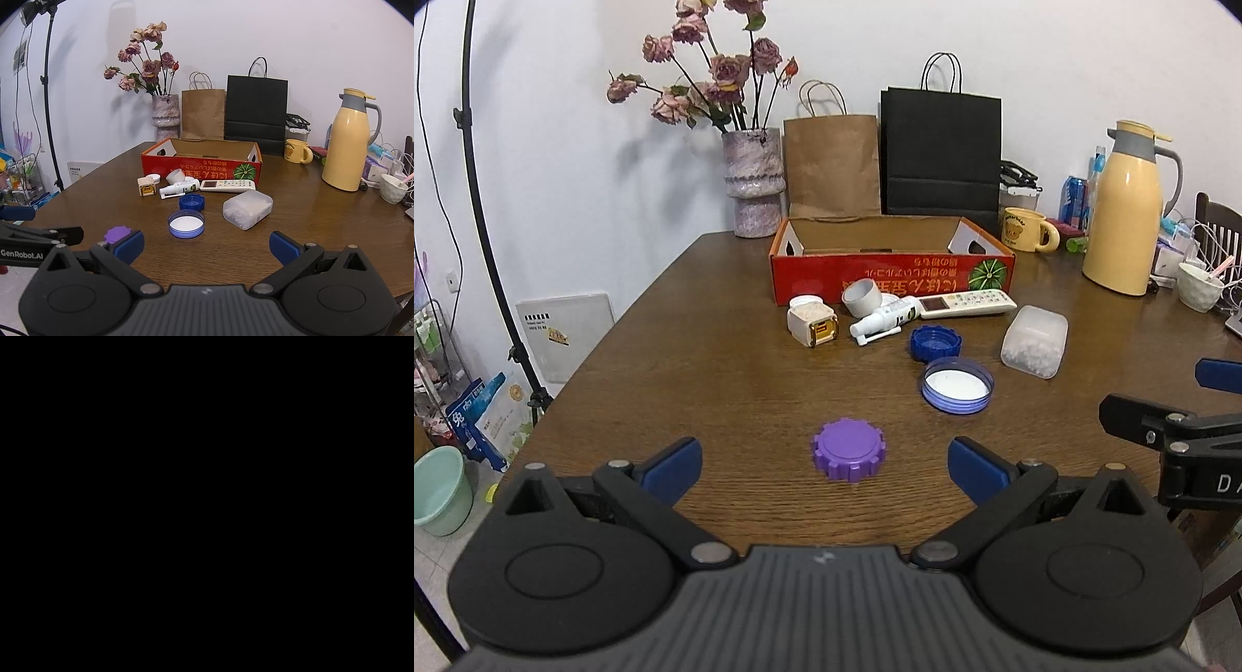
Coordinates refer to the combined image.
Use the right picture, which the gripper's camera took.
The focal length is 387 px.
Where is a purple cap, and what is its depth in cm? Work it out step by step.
Pixel: (849, 457)
Opposite edges: (813, 446), (885, 454)
Size in pixels = √((885 - 813)² + (454 - 446)²) = 72 px
Physical size ≈ 5.2 cm
Distance from the camera = focal length · physical size / size in pixels = 387 · 5.2 / 72 = 28.0 cm
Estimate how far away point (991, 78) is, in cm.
68.9
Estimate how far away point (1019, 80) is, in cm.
68.3
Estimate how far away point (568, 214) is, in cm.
86.6
